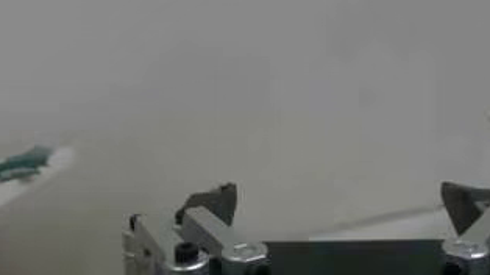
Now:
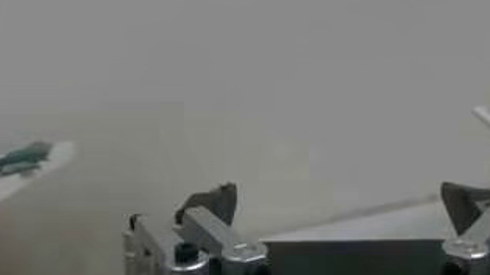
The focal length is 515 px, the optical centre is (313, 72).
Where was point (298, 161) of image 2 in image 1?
[303, 166]
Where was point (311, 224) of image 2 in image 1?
[316, 230]
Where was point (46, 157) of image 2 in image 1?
[45, 162]
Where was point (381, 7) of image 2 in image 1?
[388, 9]
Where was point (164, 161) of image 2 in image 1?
[167, 166]
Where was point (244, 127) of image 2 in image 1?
[248, 131]
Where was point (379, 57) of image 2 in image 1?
[386, 60]
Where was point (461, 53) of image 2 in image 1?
[469, 57]
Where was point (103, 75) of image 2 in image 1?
[105, 78]
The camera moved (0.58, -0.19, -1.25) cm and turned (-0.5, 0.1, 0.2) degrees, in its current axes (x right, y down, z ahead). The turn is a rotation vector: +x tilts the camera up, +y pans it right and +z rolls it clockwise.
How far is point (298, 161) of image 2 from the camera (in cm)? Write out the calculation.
Same point in image 1: (303, 166)
Lens distortion: small
With the camera's turn undone = (303, 166) rotated by (0.5, -0.1, -0.2) degrees = (302, 161)
Shift in x = 302 - 298 = 4 px, too small to triangulate
Depth by eye: about 71.3 cm
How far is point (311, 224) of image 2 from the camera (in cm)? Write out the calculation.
Same point in image 1: (316, 230)
Lens distortion: small
With the camera's turn undone = (316, 230) rotated by (0.5, -0.1, -0.2) degrees = (316, 225)
Shift in x = 316 - 311 = 5 px, too small to triangulate
Depth by eye: about 73.4 cm
